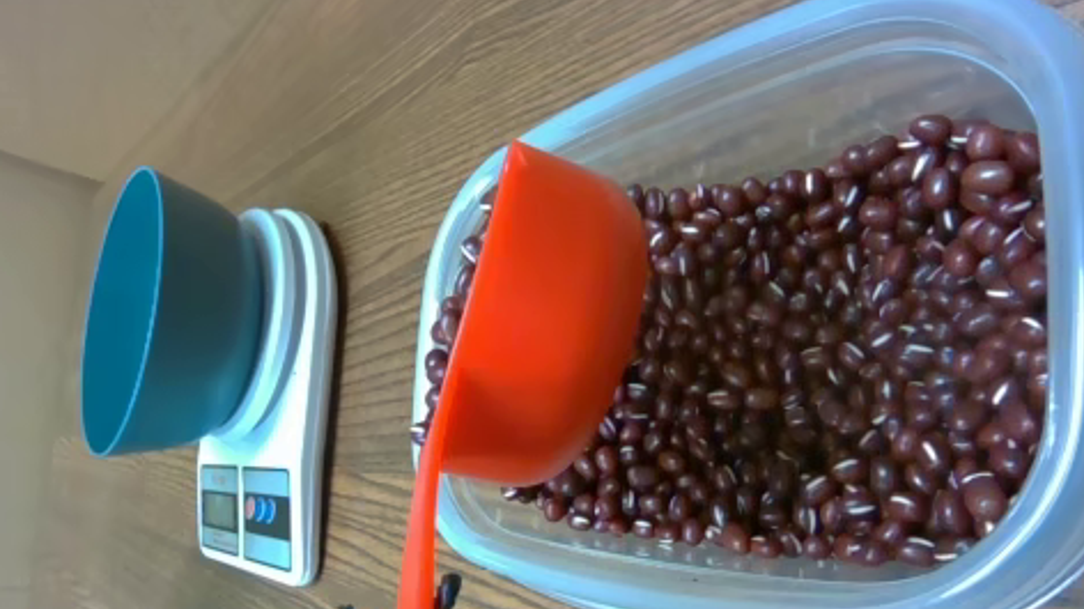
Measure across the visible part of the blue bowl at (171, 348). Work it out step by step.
True span ≈ 13.8 cm
Edges: (157, 448), (191, 190)
Span in the image = √((191 - 157)² + (448 - 190)²) = 260 px
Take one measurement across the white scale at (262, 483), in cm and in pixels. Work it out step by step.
True span ≈ 21.0 cm
Edges: (254, 573), (279, 211)
Span in the image = √((279 - 254)² + (573 - 211)²) = 363 px
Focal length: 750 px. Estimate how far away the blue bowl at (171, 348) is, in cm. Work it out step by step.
Distance = focal length × true span / span in the image = 750 × 13.8 / 260 = 39.8 cm
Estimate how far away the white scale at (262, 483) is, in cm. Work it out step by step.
Distance = focal length × true span / span in the image = 750 × 21.0 / 363 = 43.4 cm
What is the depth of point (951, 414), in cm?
14.2
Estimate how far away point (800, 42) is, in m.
0.140
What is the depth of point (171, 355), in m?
0.366
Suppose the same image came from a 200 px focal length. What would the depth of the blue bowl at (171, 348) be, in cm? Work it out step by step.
Distance = focal length × true span / span in the image = 200 × 13.8 / 260 = 10.6 cm
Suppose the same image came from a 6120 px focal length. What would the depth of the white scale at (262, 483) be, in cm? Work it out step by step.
Distance = focal length × true span / span in the image = 6120 × 21.0 / 363 = 354.0 cm
